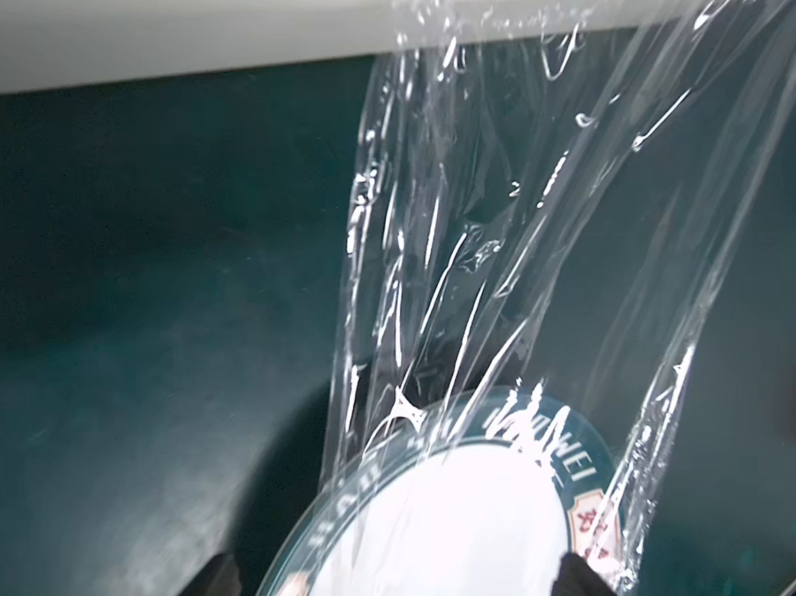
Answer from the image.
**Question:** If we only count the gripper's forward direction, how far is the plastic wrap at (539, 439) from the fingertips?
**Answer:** around 0.106m

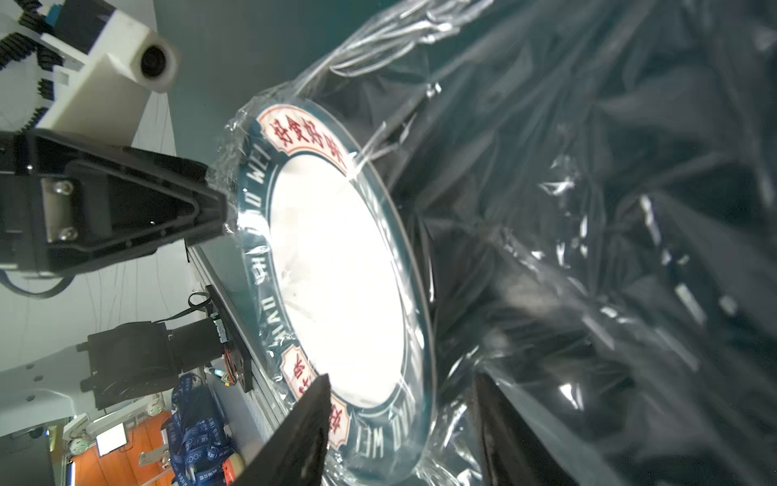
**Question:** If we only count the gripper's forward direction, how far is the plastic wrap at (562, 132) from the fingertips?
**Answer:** around 0.020m

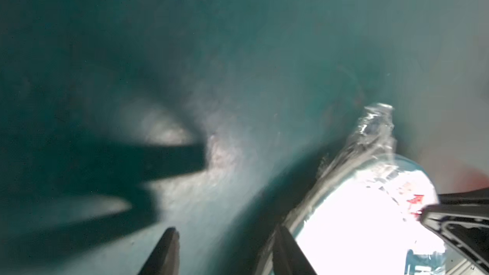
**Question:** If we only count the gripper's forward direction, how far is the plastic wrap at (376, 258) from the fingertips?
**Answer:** around 0.065m

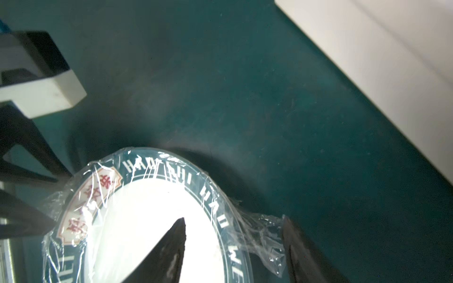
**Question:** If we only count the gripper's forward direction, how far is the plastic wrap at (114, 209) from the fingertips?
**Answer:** around 0.054m

